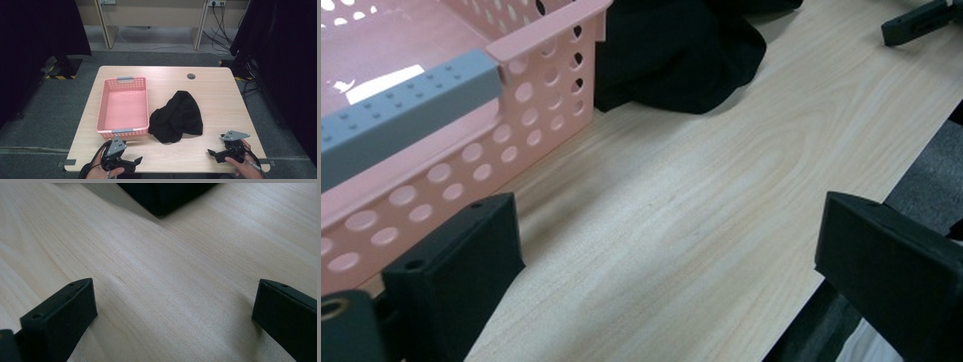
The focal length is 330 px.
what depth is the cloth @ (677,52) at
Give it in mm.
The cloth @ (677,52) lies at roughly 180 mm from the camera.
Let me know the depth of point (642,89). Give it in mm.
Point (642,89) appears at a camera distance of 196 mm.
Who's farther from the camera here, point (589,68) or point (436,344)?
Comparing point (436,344) and point (589,68), the more distant object is point (589,68).
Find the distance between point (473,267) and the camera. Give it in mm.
Measured from the camera, point (473,267) is 71 mm away.
